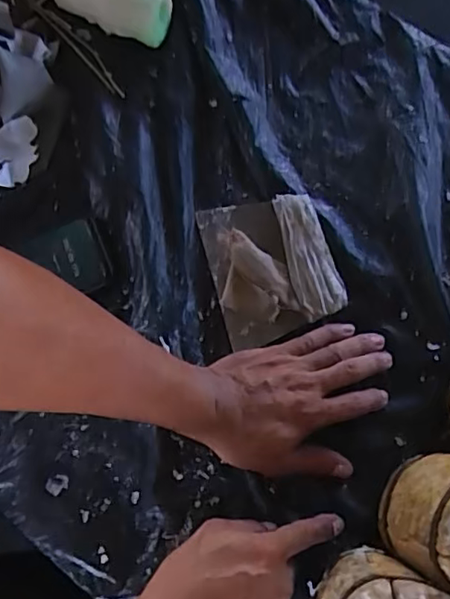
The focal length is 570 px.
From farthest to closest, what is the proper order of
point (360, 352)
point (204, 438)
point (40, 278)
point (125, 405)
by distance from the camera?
point (360, 352) → point (204, 438) → point (125, 405) → point (40, 278)

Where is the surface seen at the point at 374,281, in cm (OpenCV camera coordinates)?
(13.3, -1.6, 50.1)

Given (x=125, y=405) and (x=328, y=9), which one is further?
(x=328, y=9)

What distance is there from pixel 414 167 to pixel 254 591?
379 millimetres

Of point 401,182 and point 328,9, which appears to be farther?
point 328,9

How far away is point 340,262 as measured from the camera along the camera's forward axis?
0.503 meters

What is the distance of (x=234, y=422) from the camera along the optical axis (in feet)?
1.401

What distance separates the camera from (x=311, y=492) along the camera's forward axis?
0.464m

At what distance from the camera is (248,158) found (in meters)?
0.513

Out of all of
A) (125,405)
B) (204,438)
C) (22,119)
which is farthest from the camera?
(22,119)

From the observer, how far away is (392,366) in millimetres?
483

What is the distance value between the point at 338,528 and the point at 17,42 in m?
0.514

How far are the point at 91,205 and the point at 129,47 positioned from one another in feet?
0.547

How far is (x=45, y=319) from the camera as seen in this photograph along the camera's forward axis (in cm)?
31.1

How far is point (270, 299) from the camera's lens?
48.9cm

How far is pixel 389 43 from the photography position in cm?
56.9

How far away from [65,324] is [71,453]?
0.615 feet

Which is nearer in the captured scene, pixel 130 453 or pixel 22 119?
pixel 130 453

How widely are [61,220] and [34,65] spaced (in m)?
0.147

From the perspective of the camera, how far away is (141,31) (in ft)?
1.829

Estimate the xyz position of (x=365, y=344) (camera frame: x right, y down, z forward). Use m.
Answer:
(0.120, 0.039, 0.479)

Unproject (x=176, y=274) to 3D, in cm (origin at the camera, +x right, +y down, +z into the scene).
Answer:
(-4.3, -2.2, 50.2)

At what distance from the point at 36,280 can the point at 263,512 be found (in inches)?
10.52
